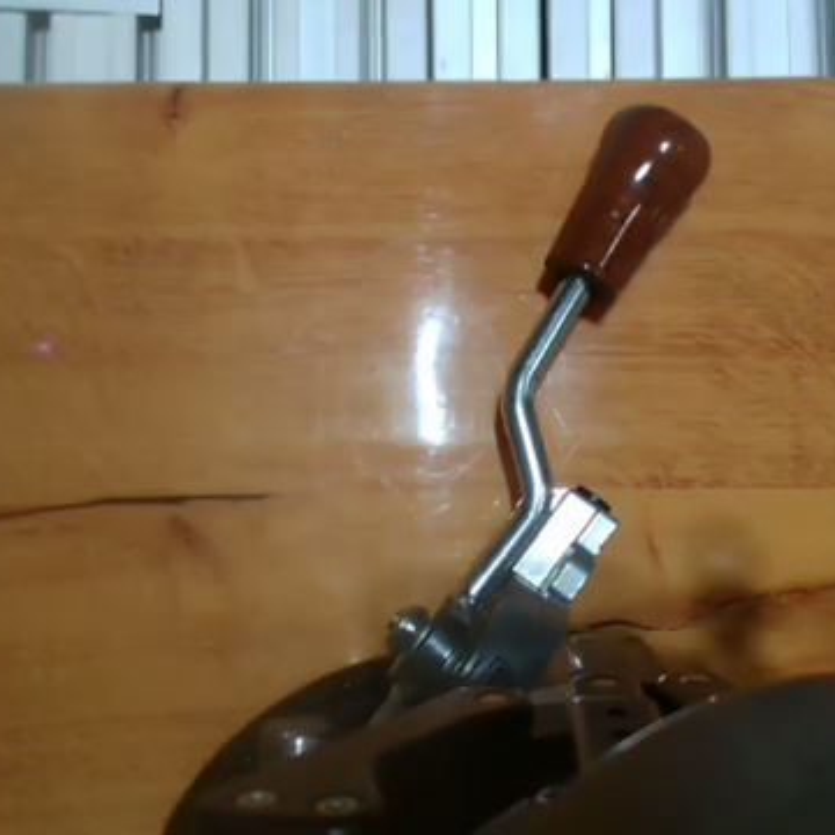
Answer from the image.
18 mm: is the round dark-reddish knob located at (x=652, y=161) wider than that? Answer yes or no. yes
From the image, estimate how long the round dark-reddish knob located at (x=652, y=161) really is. It's 66 mm long.
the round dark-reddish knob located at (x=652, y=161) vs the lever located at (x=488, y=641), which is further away It's the round dark-reddish knob.
